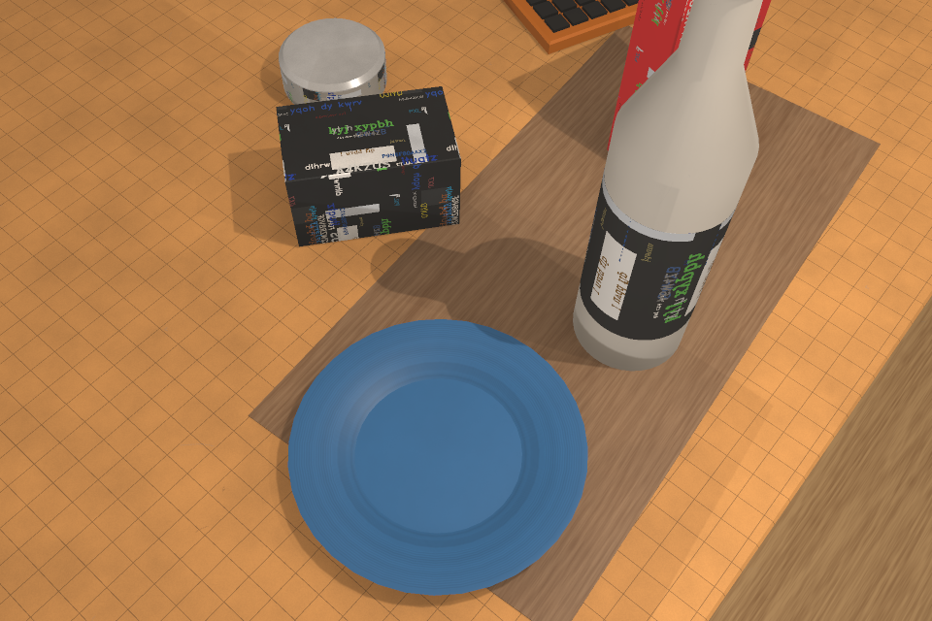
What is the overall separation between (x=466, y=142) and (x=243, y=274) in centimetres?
20.6

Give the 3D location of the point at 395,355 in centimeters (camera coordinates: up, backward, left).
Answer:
(-3.0, -61.2, 4.7)

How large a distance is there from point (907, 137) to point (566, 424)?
1.297ft

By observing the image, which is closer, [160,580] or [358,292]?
[160,580]

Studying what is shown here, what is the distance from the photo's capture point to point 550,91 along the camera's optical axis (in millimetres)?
767

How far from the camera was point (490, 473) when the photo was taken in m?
0.576

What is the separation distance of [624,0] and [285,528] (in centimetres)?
53.3

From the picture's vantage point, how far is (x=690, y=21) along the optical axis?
422 mm

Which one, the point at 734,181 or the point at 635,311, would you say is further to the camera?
the point at 635,311

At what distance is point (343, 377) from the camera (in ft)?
1.971

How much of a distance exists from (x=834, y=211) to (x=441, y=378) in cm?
33.2

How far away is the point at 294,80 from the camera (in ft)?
2.369

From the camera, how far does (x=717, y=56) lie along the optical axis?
0.423 m

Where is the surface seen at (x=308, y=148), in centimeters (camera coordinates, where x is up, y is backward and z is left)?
(11.0, -62.9, 10.7)

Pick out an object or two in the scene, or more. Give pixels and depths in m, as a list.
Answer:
- plate [438, 457]: 0.581 m

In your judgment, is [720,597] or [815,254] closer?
[720,597]

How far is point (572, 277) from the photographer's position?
0.663 m

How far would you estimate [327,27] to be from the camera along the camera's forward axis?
75.2 cm
